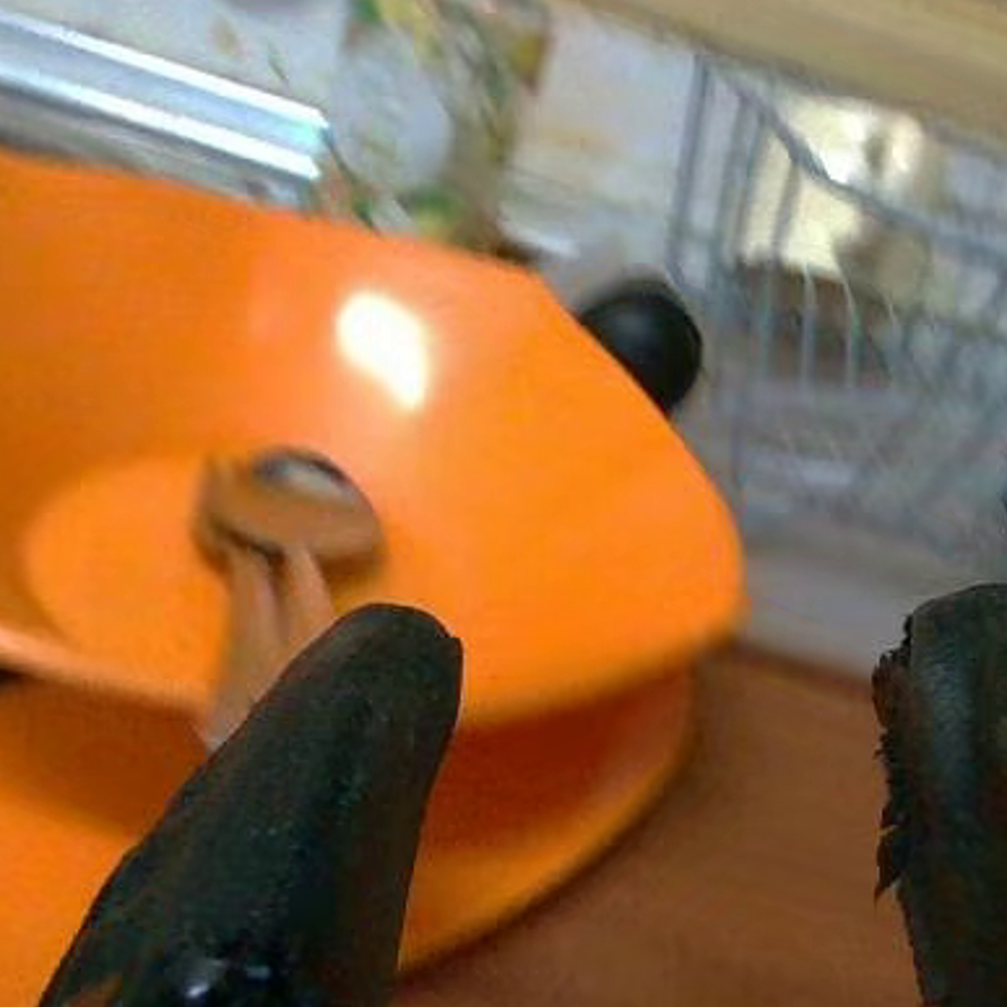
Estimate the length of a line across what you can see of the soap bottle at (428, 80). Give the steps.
Real span: about 7.7 cm
Opposite edges: (339, 67), (530, 96)
Span in the image = sqrt((530 - 339)^2 + (96 - 67)^2) = 193 px
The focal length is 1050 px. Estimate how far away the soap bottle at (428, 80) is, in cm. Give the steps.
Depth = focal length * real span / span in the image = 1050 * 7.7 / 193 = 41.9 cm
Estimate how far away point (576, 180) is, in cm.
54.1
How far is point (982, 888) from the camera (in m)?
0.07
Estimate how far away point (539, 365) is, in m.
0.28
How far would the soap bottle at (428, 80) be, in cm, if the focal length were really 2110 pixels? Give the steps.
Depth = focal length * real span / span in the image = 2110 * 7.7 / 193 = 84.2 cm
